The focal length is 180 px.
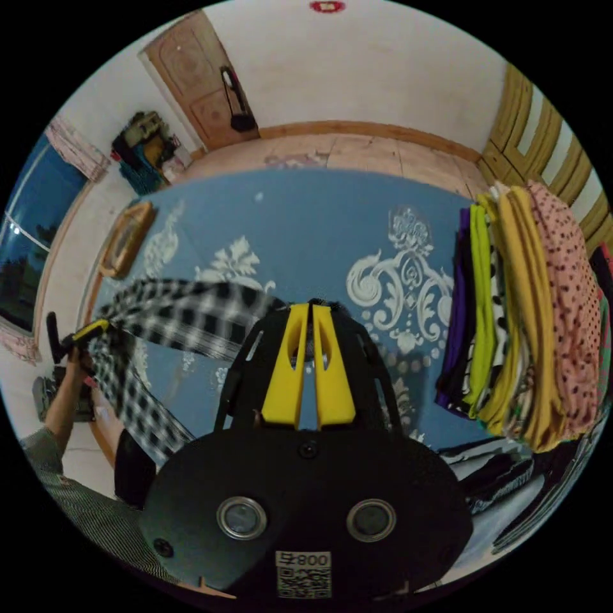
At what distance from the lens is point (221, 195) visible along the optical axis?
0.592m

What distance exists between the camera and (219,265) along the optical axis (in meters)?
0.505

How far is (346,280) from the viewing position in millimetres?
421

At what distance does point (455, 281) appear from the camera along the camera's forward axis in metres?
0.348

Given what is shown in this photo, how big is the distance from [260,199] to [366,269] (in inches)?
17.34

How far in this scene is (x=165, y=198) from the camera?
0.725 metres

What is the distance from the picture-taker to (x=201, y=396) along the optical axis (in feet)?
1.392

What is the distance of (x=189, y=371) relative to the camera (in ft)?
1.482

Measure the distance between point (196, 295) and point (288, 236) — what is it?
0.337m

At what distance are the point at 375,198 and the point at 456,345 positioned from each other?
46.3 centimetres

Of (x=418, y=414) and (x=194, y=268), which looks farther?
(x=194, y=268)

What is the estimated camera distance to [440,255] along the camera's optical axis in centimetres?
39.0

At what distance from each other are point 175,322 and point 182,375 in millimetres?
171

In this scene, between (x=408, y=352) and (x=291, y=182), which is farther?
(x=291, y=182)

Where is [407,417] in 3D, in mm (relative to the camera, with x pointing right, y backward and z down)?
(219, -321, 233)

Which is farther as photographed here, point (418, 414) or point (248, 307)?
point (248, 307)

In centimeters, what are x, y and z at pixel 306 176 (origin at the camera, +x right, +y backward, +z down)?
(-0.7, -52.5, -47.9)

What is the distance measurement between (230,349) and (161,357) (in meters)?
0.325

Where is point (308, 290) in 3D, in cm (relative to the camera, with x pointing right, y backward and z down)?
(0.0, -43.3, -5.4)

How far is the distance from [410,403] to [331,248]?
16.73 inches

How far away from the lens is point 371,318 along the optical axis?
39.0cm
